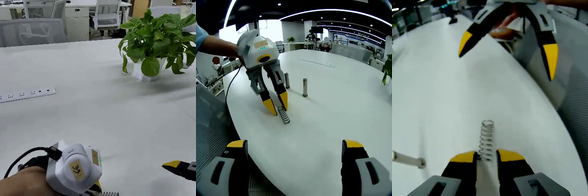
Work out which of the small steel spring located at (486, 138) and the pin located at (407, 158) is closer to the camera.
The pin.
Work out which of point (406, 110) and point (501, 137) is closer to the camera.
Point (501, 137).
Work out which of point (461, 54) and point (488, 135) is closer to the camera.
Point (488, 135).
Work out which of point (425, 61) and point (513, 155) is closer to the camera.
Point (513, 155).
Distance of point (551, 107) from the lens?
I'd estimate 6.2 inches.
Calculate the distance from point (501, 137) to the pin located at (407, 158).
roughly 4.8 inches
